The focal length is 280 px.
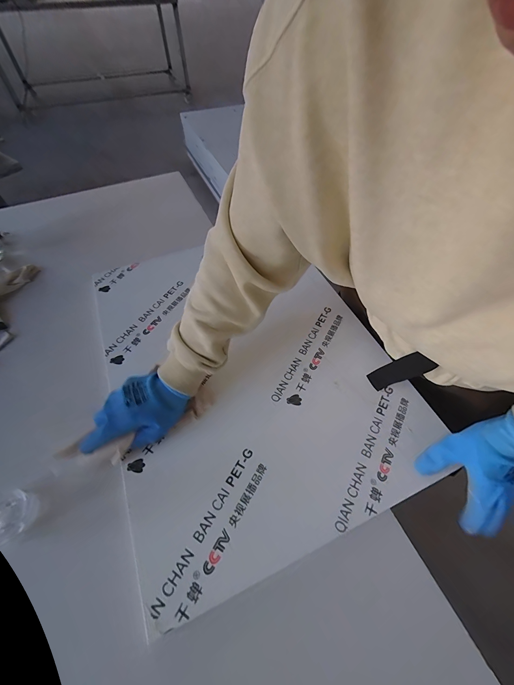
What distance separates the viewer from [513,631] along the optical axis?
106.9 cm

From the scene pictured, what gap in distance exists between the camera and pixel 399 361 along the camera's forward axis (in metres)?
0.410

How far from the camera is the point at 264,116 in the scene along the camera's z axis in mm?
215

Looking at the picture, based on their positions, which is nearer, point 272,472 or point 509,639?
point 272,472

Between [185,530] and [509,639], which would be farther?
[509,639]

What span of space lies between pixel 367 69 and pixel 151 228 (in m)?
1.095

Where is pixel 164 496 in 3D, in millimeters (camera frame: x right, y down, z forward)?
(-126, 208, 385)

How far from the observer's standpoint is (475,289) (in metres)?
0.195

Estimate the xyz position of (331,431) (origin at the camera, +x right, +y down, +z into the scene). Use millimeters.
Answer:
(115, 137, 436)

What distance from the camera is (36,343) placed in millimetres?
577

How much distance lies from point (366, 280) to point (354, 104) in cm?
13.3

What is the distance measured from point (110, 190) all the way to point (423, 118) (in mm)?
952

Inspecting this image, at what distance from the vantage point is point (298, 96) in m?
0.192

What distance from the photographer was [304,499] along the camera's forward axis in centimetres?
38.6

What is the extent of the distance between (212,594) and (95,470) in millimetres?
219

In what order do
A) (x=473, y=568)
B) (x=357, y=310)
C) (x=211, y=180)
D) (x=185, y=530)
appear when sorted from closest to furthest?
(x=185, y=530)
(x=357, y=310)
(x=473, y=568)
(x=211, y=180)

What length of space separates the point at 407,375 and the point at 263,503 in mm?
265

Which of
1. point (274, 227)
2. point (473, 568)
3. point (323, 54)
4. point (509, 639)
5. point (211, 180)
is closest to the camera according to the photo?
point (323, 54)

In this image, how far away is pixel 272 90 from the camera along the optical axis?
0.657 ft

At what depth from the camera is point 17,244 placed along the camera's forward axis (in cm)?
74.2

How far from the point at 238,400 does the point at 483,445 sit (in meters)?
0.329

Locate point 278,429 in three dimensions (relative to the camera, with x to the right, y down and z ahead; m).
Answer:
(0.034, 0.134, 0.439)

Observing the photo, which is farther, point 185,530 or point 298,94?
point 185,530
